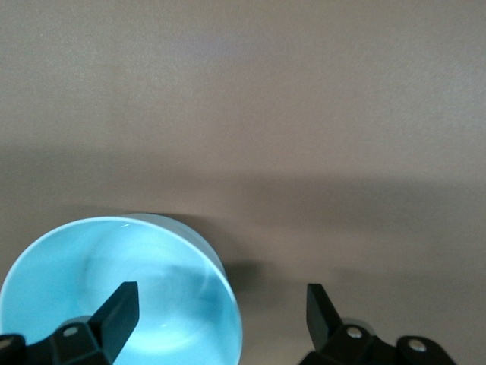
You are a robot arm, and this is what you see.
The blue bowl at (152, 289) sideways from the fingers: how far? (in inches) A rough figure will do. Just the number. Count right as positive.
-2
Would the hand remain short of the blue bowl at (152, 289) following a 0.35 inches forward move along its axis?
yes
